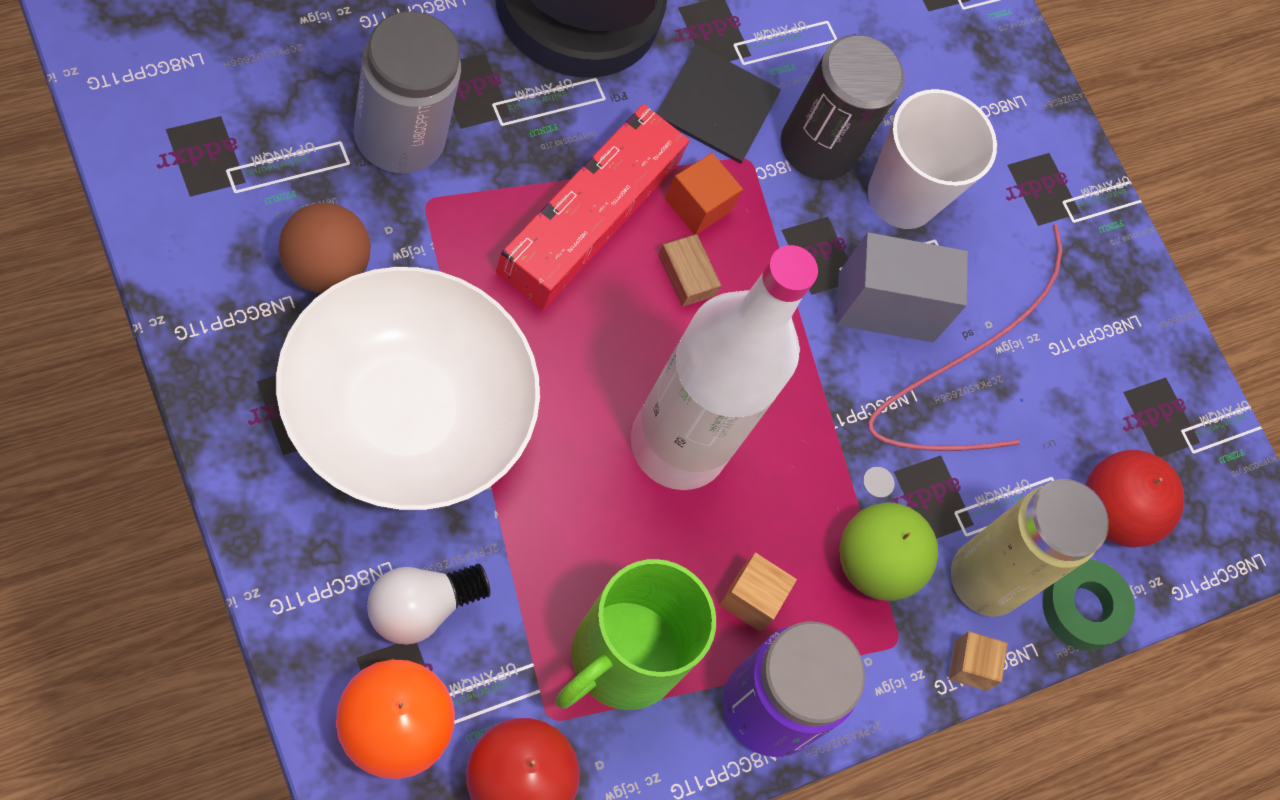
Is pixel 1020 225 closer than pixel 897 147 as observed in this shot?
No

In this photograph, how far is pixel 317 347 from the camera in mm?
1297

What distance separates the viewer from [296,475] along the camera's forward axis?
1.279 metres

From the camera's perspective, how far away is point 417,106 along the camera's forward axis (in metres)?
1.292

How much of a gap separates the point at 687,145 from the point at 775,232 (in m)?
0.100

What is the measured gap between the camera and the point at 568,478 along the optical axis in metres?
1.322

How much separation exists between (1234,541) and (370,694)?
2.298 ft

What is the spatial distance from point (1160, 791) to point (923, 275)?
1.243 m

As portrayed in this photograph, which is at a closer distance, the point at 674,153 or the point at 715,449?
the point at 715,449

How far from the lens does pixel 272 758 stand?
2.125m

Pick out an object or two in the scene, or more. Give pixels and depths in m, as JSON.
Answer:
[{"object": "mug", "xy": [644, 632], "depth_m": 1.285}]

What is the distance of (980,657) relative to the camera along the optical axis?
1.304 meters

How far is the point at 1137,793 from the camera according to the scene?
233.9 centimetres

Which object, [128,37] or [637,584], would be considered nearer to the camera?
[637,584]

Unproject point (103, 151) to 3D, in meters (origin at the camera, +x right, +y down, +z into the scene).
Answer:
(-0.402, -0.186, 1.342)

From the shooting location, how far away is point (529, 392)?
1300 millimetres

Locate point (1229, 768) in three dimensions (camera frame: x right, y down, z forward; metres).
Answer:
(0.784, 0.490, 2.379)

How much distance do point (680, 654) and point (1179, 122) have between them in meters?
1.801
